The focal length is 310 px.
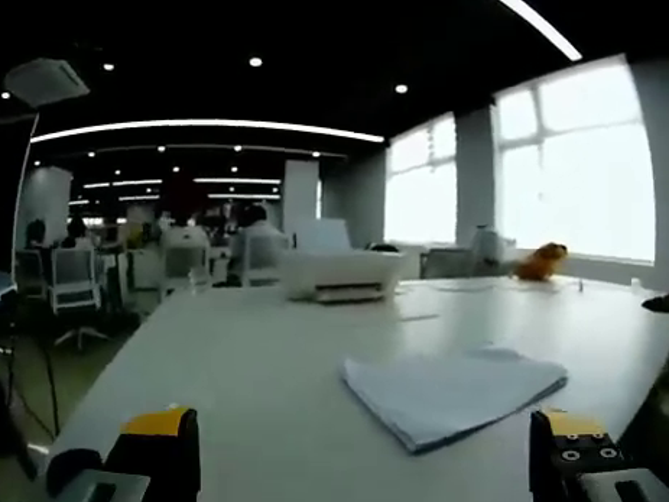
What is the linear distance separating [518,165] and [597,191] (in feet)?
3.128

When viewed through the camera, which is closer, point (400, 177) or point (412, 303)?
point (412, 303)

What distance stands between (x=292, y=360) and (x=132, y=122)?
14.289ft

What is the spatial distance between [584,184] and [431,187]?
220.1cm

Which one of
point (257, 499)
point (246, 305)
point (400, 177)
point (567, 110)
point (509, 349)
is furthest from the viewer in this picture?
point (400, 177)

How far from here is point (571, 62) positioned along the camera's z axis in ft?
5.902

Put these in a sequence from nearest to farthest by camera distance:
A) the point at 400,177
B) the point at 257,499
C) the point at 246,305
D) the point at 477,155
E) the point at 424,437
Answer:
1. the point at 257,499
2. the point at 424,437
3. the point at 246,305
4. the point at 477,155
5. the point at 400,177

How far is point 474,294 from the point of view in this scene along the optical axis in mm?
1080

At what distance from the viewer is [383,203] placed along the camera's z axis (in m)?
5.094

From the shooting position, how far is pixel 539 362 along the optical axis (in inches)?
15.40

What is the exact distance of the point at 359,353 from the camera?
494 mm

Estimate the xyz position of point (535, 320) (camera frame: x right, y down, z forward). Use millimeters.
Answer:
(530, 177, 665)

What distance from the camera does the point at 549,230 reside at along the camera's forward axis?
2300 mm

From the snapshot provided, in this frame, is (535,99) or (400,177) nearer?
(535,99)

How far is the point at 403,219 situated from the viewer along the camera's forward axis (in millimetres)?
4566

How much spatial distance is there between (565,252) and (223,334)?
5.952 ft

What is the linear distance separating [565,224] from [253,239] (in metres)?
2.812

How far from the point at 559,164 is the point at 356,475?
299.5 cm

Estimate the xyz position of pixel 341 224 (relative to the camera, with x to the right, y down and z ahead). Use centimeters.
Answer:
(3.1, -11.1, 129.7)

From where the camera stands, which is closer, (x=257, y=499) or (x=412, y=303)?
(x=257, y=499)

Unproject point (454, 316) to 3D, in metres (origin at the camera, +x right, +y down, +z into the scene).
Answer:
(0.315, 0.169, 0.745)

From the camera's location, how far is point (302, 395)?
13.64 inches

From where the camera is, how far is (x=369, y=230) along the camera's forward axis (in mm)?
5555
